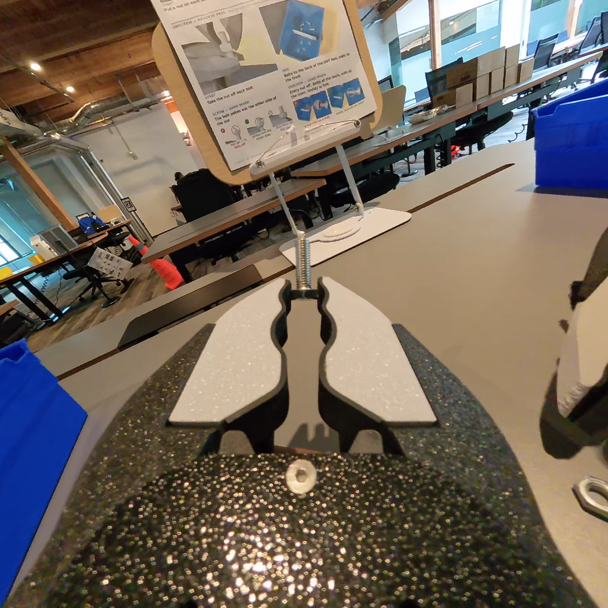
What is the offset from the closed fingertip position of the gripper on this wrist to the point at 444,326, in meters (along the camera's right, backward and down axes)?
(0.124, -0.080, 0.029)

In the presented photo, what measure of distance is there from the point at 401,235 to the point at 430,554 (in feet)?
1.34

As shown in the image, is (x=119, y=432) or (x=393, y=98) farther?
(x=393, y=98)

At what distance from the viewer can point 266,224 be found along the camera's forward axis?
5.929 ft

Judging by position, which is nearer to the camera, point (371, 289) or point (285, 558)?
point (285, 558)

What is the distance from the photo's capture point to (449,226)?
1.223ft

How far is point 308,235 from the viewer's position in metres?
0.53

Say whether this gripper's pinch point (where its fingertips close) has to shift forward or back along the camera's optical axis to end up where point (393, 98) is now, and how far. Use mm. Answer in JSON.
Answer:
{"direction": "forward", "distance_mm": 1536}

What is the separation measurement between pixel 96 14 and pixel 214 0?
5.66 m

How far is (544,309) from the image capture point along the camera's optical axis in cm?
20.4

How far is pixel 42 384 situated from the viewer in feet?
0.80

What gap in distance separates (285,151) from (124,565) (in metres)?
0.49

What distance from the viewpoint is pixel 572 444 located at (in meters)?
0.13

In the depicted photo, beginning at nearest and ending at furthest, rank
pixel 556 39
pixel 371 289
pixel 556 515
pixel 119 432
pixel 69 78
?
pixel 119 432 < pixel 556 515 < pixel 371 289 < pixel 556 39 < pixel 69 78

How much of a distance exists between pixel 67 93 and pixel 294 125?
701.5 cm

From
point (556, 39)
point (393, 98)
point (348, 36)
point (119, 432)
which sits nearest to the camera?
point (119, 432)

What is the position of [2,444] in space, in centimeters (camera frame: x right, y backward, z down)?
(-22.3, -18.9, 10.4)

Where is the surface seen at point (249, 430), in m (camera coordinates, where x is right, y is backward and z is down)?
(-0.014, -0.068, 0.034)

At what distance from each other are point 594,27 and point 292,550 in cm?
687.9

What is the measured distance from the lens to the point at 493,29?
4.94 metres

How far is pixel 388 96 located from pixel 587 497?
84.46 inches

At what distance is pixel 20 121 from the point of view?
171.23 inches

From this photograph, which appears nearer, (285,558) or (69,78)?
(285,558)

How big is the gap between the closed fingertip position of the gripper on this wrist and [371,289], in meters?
0.18

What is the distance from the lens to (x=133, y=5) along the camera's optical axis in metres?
3.70

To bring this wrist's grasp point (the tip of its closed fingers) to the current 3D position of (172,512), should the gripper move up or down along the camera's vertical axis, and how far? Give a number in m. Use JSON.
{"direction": "down", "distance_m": 0.046}

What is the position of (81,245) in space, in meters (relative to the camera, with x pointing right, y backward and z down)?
(-2.785, -3.189, -0.726)
